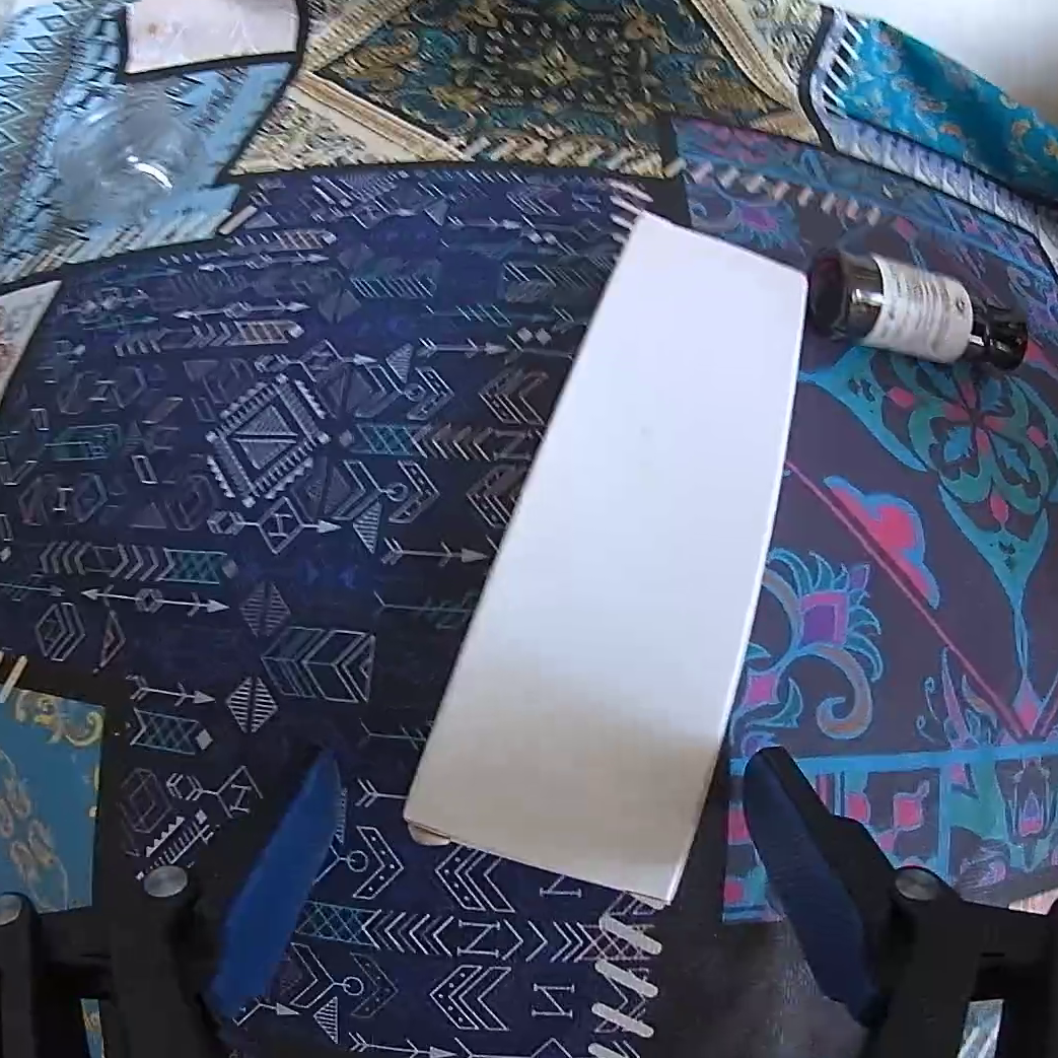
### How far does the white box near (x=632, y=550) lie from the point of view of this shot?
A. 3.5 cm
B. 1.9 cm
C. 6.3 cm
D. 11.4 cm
D.

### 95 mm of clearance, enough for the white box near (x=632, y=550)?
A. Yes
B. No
A.

